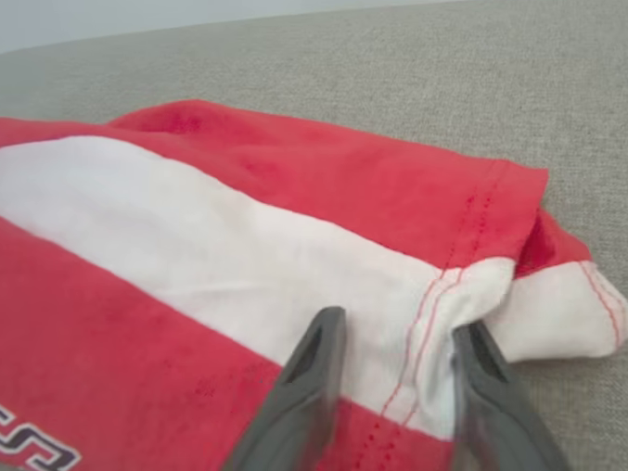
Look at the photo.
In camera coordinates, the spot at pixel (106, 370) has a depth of 11 centimetres.
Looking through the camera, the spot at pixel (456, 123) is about 19 centimetres away.
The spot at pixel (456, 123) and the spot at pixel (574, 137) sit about 5 centimetres from each other.
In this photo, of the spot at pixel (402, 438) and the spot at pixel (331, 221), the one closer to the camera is the spot at pixel (402, 438).
